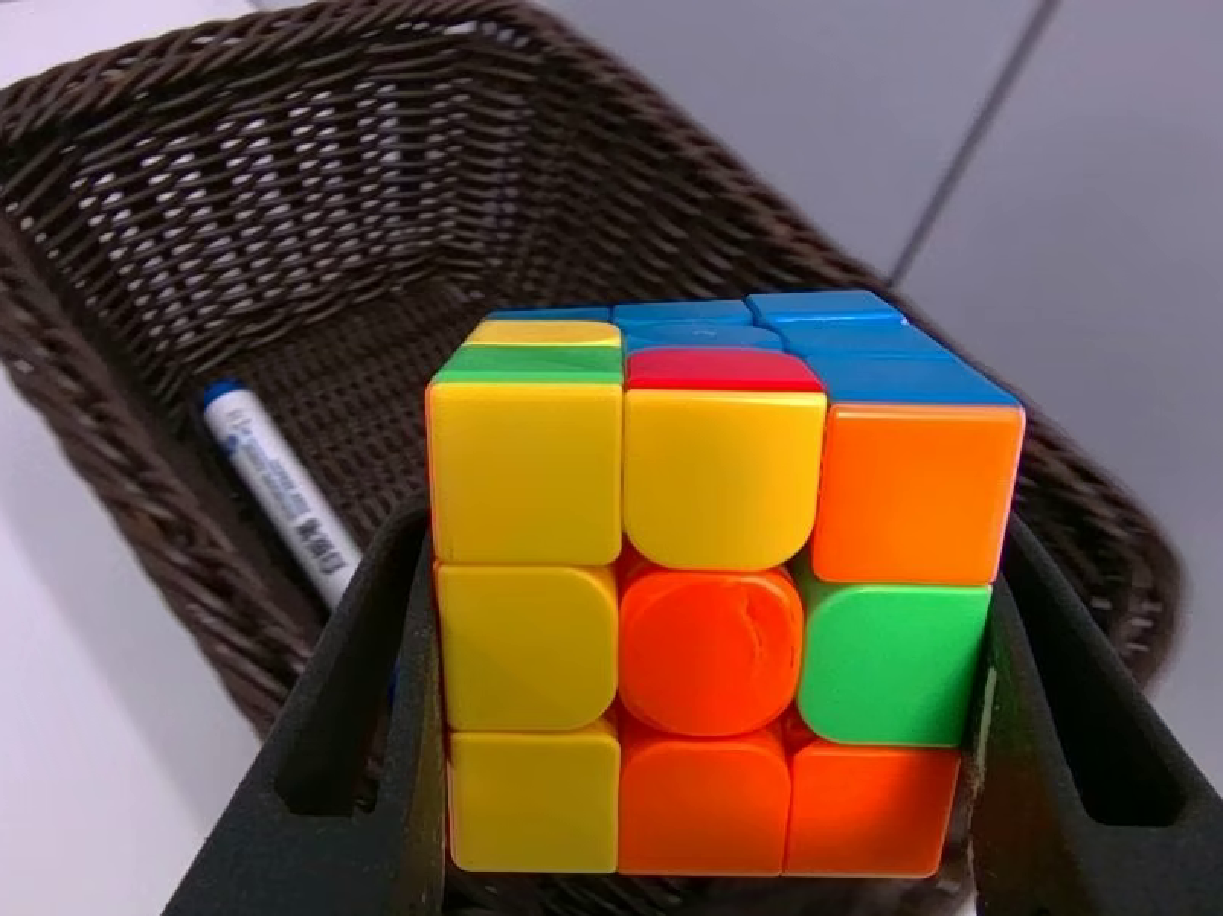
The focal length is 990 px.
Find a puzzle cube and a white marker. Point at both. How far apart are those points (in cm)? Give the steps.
Puzzle cube: at (720, 401), depth ≈ 10.0 cm
White marker: at (266, 462), depth ≈ 28.8 cm
Gap across the image ≈ 11.0 cm
Depth gap = 28.8 − 10.0 = 18.8 cm
Total distance = √(gap across the image² + depth gap²) = √(11.0² + 18.8²) = 21.8 cm
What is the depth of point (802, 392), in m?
0.10
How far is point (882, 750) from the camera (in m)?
0.11
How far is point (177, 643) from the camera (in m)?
0.29
